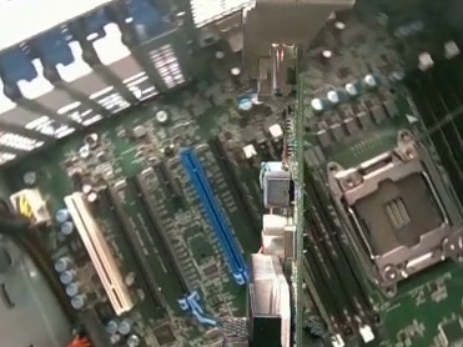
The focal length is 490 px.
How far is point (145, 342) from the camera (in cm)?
33.6
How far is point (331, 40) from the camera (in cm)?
34.6
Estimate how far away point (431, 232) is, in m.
0.34
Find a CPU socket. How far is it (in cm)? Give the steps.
Pixel: (393, 196)
Edges: (373, 157), (427, 266)
Apparent size = √((427 - 373)² + (266 - 157)²) = 122 px
Actual size ≈ 8.4 cm
Distance = focal length × actual size / apparent size = 490 × 8.4 / 122 = 33.7 cm
